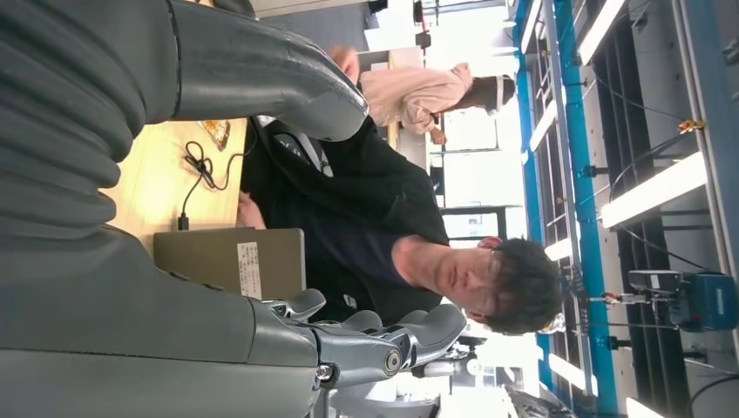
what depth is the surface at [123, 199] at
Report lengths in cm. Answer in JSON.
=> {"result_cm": 47.2}
